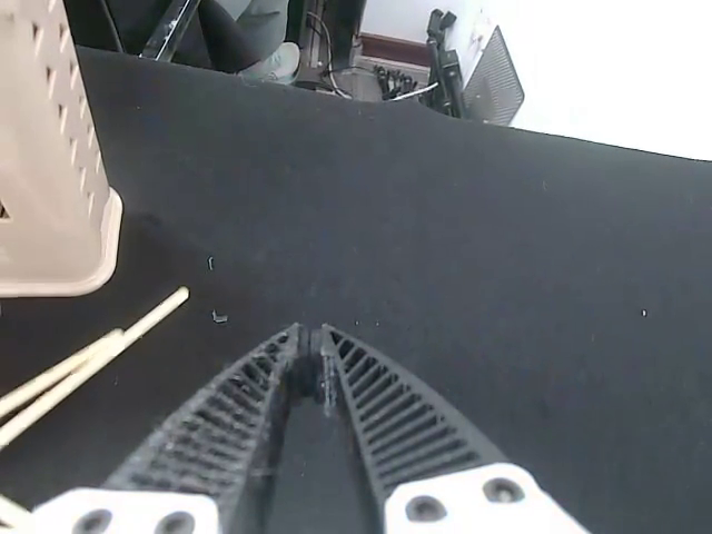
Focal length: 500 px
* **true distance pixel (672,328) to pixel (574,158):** 13.9 cm
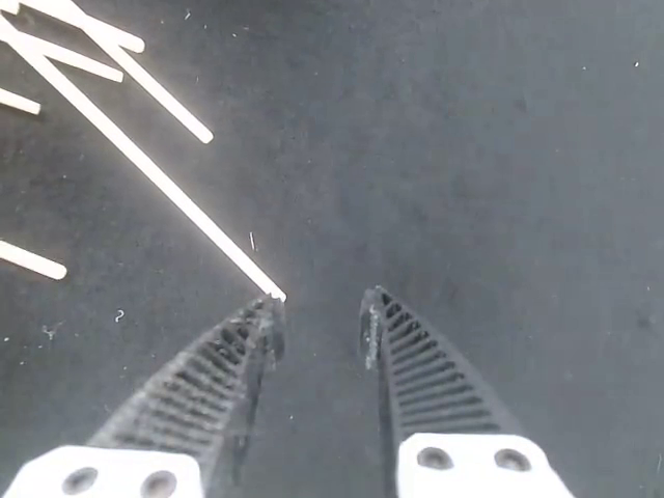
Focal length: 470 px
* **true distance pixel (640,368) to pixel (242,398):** 29.2 cm
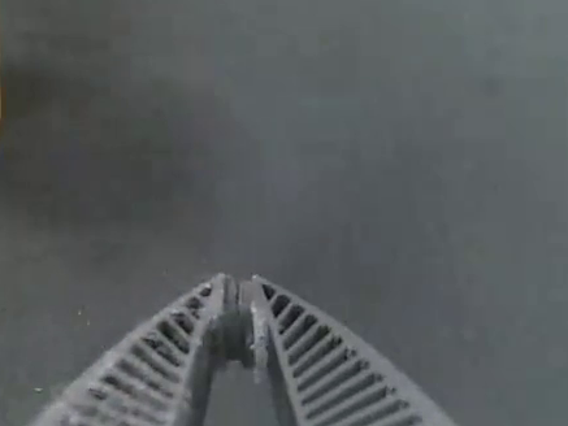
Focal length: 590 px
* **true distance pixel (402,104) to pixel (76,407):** 22.1 cm
